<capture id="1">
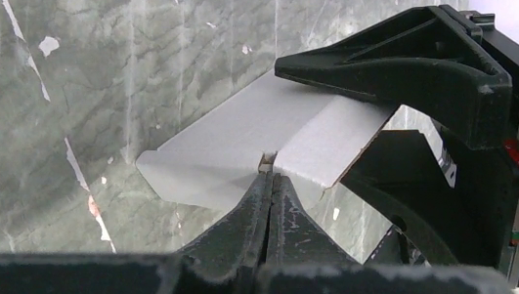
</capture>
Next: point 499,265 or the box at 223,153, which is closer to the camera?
Point 499,265.

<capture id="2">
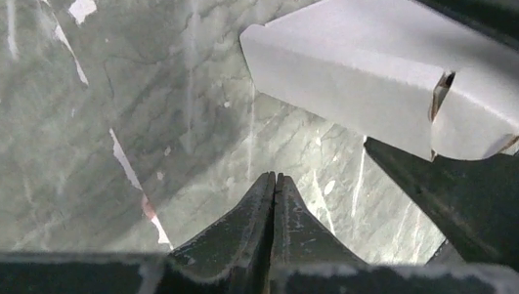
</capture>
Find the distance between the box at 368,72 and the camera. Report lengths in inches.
4.6 in.

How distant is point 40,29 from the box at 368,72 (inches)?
3.6 in.

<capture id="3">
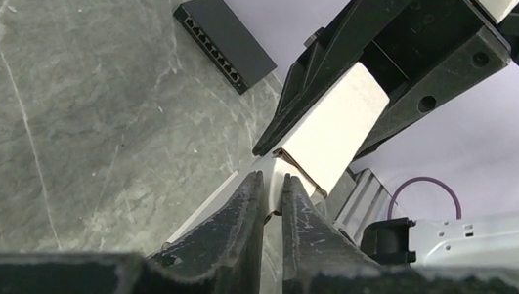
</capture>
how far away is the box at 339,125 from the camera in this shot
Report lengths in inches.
6.9 in.

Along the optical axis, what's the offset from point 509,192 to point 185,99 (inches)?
-4.3 in.

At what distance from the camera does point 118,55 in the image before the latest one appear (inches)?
5.3 in.

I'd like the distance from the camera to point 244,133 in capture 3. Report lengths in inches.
24.3 in.

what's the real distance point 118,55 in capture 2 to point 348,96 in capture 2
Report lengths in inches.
2.9 in.

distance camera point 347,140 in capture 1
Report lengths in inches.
6.4 in.

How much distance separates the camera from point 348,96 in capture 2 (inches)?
5.1 in.

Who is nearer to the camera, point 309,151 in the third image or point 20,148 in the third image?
Point 309,151 in the third image.

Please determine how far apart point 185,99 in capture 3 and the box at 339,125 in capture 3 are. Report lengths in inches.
16.7 in.

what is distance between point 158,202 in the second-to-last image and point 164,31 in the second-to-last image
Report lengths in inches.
2.4 in.

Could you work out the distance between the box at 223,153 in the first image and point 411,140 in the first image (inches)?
4.0 in.

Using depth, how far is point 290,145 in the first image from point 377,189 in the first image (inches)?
2.0 in.

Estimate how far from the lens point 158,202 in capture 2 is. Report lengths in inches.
6.2 in.

